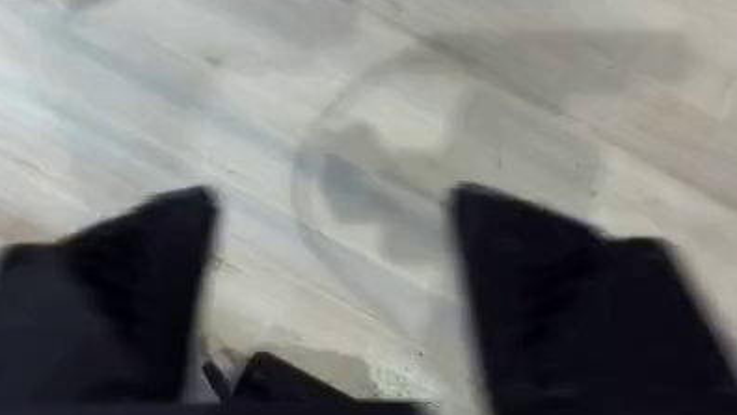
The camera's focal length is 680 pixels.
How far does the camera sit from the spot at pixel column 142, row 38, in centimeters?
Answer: 44.6 cm, roughly.
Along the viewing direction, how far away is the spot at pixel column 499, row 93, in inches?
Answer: The spot at pixel column 499, row 93 sits about 17.6 in away.
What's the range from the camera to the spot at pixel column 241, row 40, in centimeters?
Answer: 44.4 cm from the camera.
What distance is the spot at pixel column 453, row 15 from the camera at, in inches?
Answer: It's roughly 17.2 in from the lens.
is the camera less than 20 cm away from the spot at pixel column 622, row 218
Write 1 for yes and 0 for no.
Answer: 0
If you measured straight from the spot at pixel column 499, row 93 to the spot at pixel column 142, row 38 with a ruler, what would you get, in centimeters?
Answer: The distance is about 24.2 cm.
